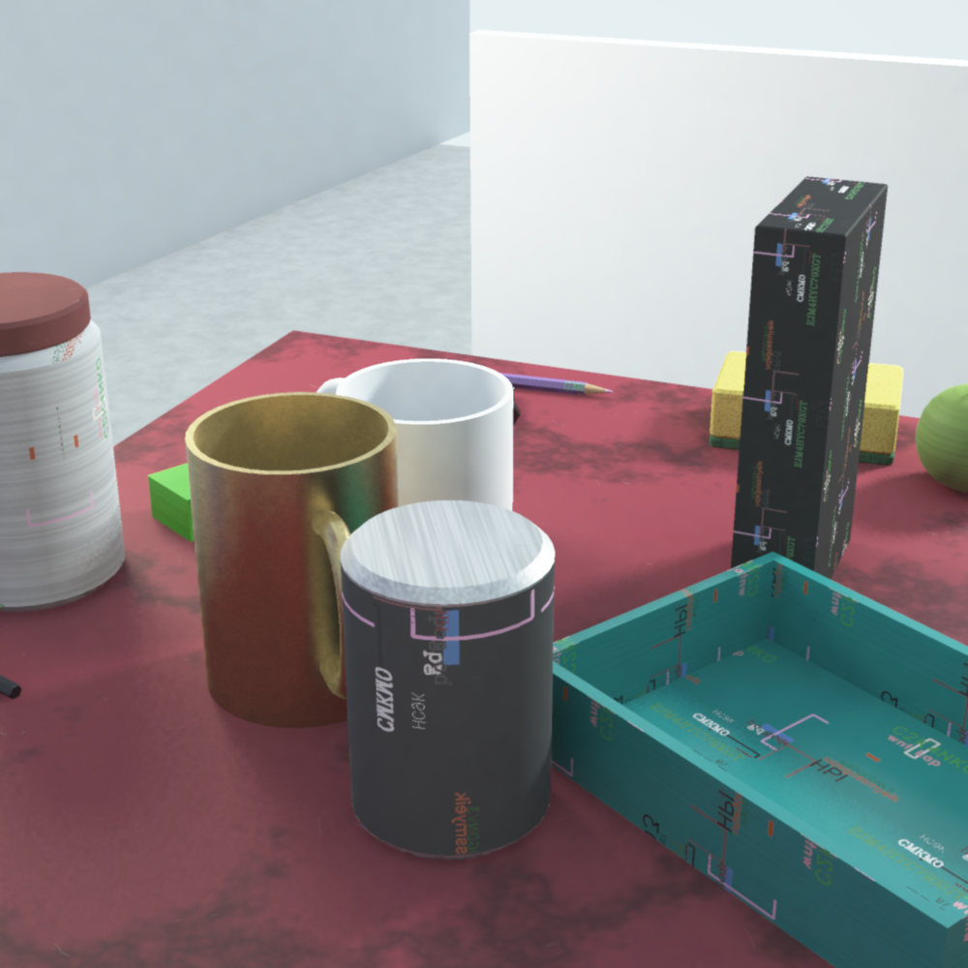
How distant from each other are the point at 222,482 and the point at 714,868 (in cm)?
22.9

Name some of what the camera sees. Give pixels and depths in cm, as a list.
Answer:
- can (449, 676): 52.4 cm
- box (807, 372): 66.4 cm

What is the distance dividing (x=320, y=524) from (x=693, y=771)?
0.164 metres

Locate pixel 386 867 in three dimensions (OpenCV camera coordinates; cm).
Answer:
(-3.4, 13.5, 55.7)

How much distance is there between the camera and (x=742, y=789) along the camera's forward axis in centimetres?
52.9

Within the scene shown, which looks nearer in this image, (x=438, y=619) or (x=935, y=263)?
(x=438, y=619)

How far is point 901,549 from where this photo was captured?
777 mm

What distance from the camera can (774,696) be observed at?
652 millimetres

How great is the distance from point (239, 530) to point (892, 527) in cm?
35.8

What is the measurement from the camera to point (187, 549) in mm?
780

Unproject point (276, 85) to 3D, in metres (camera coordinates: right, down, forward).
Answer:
(-0.628, -1.205, 4.781)

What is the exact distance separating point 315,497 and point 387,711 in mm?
98

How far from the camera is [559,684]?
59.4 cm

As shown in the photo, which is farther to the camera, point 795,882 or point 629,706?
point 629,706

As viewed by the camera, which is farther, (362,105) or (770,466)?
(362,105)

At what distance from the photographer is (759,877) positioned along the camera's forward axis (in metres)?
0.530

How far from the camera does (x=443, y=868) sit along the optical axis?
55.7cm

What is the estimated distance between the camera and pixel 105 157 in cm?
417.6
